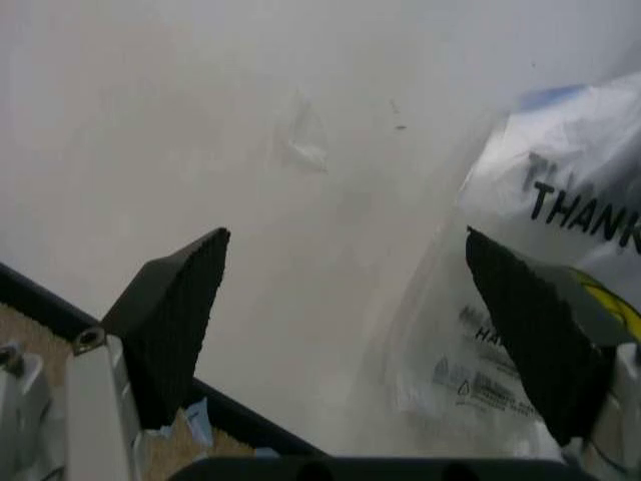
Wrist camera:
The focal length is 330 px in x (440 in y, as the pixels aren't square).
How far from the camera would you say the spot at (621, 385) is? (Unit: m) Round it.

0.07 m

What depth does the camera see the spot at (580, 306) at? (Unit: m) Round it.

0.08 m

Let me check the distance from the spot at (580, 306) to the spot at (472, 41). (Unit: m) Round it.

0.34 m

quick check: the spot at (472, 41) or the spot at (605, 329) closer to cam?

the spot at (605, 329)

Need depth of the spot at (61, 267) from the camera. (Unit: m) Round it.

0.49 m

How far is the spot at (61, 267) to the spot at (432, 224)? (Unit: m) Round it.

0.54 m

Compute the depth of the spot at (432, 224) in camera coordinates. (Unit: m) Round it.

0.41 m

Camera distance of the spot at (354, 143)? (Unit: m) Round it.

0.39 m

